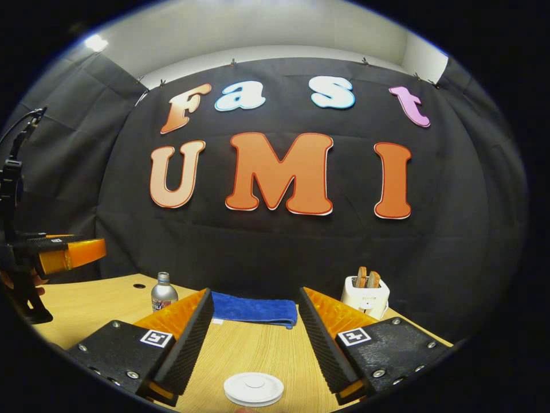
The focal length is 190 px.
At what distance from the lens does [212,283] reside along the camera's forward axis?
0.62 m

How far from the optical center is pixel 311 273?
1.893ft

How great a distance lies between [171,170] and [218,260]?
1.539 feet

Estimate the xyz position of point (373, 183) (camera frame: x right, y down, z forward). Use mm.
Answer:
(336, -87, 549)

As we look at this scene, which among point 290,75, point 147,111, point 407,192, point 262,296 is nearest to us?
point 407,192

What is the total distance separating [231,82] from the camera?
2.287 feet

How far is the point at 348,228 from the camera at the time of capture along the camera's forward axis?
0.56 meters

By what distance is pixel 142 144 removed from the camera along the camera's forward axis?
72.0 cm

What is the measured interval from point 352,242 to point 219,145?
2.053 ft

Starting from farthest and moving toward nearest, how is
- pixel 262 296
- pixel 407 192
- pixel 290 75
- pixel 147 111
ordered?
pixel 147 111 → pixel 290 75 → pixel 262 296 → pixel 407 192

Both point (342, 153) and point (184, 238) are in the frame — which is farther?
point (184, 238)

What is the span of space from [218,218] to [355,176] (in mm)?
503

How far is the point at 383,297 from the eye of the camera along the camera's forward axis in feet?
1.09

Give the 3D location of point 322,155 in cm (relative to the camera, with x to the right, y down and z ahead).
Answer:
(16.5, -19.6, 58.2)

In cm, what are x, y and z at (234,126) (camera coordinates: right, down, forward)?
(-15.4, -36.4, 65.2)

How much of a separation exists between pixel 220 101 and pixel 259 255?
77.5 cm

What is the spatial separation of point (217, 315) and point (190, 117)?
0.93 m

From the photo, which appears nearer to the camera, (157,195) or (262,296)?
(262,296)

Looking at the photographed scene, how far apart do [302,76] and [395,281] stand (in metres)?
1.05

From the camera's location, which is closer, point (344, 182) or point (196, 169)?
point (344, 182)

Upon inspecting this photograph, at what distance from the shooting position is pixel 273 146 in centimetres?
61.3

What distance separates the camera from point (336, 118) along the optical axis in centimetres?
58.7

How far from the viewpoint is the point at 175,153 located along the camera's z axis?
2.237 ft
